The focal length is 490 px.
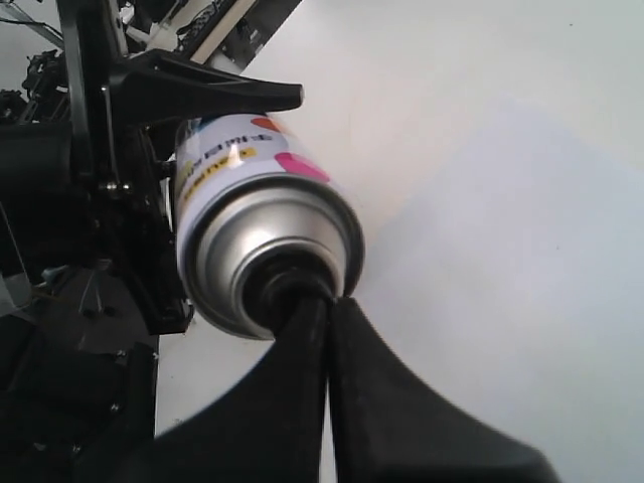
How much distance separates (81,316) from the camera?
3.10 meters

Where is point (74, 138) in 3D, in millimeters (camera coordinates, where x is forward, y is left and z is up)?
(192, 94, 32)

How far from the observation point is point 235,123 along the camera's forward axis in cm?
19.1

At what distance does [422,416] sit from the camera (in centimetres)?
6.7

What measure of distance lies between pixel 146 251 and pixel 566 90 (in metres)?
0.27

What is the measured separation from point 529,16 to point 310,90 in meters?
0.29

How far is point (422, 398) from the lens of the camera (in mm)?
73

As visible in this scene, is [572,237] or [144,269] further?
[572,237]

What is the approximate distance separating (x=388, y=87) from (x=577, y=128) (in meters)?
0.22

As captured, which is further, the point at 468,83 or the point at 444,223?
the point at 468,83

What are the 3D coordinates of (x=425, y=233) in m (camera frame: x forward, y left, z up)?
(0.344, -0.072, -0.009)

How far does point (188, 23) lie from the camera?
164.7cm

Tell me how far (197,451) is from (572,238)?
0.836 ft

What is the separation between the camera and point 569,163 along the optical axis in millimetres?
290

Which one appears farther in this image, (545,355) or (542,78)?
(542,78)

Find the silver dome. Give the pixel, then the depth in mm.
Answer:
[282, 277], 128 mm

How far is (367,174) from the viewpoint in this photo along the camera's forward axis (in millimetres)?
435

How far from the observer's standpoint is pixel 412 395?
74 mm
